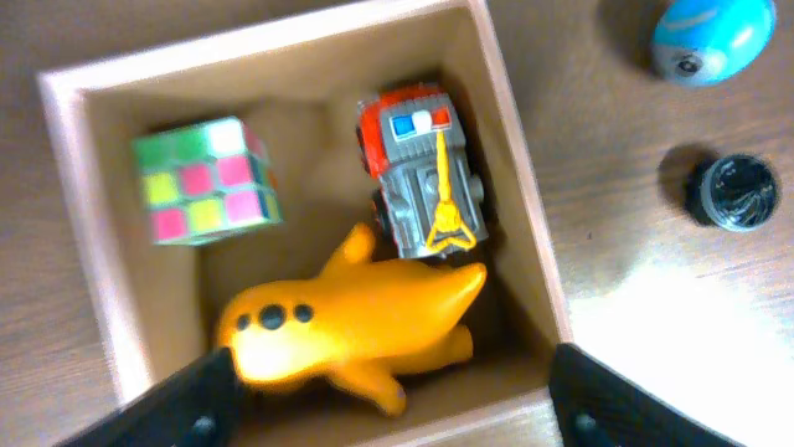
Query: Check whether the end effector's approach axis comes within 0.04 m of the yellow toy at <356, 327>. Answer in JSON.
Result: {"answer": false}
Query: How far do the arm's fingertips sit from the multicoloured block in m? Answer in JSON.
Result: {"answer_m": 0.160}
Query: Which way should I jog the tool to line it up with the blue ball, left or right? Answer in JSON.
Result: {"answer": "right"}
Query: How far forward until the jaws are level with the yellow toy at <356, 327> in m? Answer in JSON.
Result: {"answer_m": 0.089}
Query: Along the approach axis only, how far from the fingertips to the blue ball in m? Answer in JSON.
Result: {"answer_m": 0.195}
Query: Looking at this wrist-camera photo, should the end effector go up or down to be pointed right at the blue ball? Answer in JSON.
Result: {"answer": "up"}
